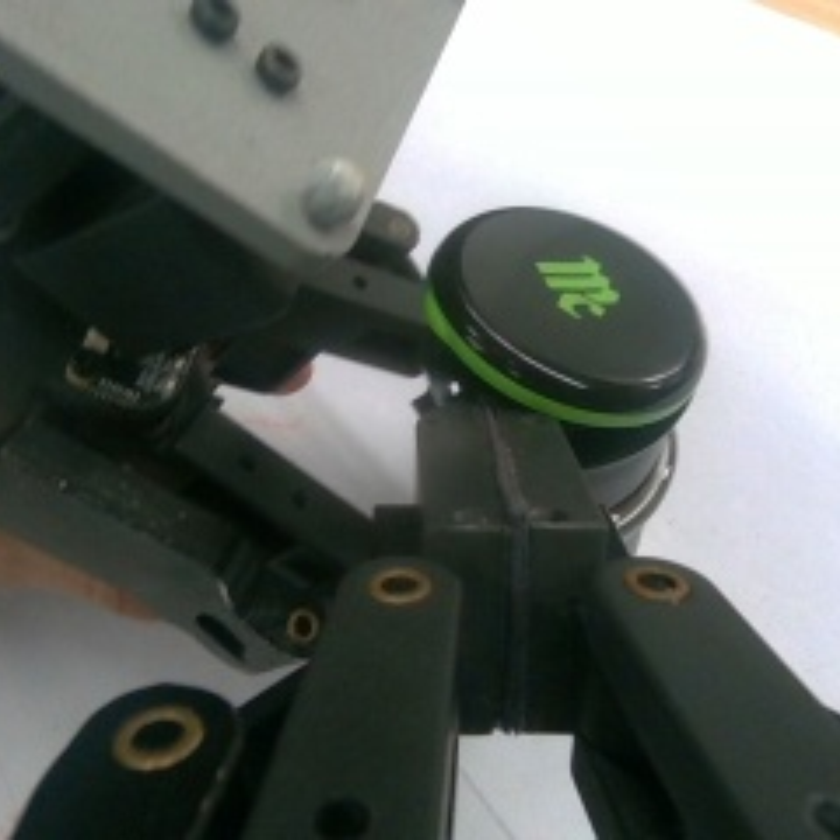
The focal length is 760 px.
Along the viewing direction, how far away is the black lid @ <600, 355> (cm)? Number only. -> 12.5
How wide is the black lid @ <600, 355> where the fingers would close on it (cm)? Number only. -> 5.1
